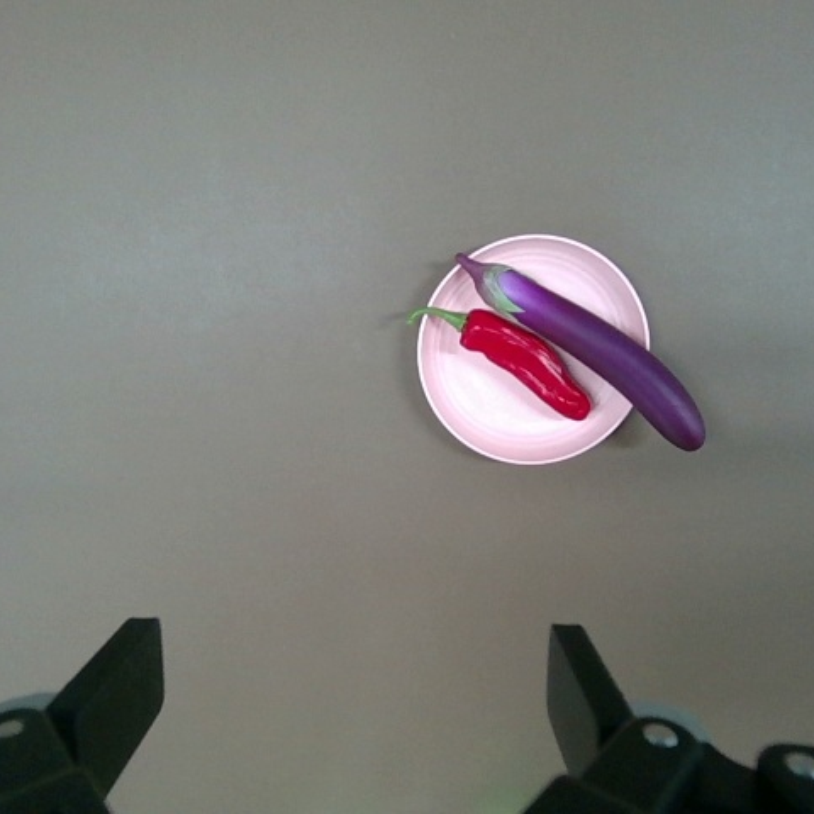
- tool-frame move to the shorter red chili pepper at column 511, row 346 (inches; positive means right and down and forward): 4.2, -3.3, 15.8
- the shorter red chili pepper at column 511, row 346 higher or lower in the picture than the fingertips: higher
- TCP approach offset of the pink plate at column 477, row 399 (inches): 17.1
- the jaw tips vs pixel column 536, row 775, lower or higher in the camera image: higher
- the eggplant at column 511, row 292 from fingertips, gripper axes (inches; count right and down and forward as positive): 4.0, -5.0, 15.0
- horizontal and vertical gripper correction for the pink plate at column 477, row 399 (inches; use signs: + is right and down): 3.2, -1.5
